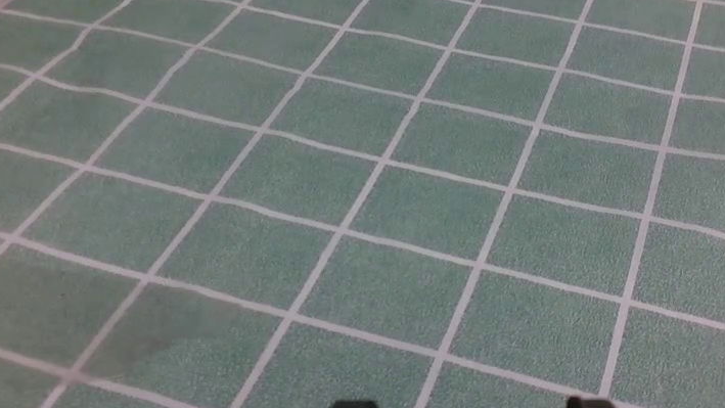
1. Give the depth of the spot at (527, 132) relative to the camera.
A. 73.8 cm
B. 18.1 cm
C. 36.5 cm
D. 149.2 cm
C
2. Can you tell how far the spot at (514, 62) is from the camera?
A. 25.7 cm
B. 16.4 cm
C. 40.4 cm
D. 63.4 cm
C
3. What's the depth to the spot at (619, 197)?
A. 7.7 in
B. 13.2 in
B
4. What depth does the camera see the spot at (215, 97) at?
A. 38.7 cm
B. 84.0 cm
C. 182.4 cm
A
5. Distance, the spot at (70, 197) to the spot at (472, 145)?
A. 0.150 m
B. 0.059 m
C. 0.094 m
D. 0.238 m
A
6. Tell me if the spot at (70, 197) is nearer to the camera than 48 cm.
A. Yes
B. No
A
